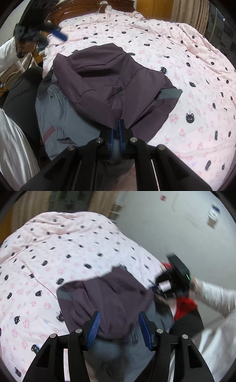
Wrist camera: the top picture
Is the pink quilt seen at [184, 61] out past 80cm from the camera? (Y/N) N.
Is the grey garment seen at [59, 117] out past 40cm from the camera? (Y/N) N.
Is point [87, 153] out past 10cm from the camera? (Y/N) N.
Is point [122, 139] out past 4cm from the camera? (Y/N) Y.
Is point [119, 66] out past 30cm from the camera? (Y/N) N.
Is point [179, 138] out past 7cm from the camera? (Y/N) Y.
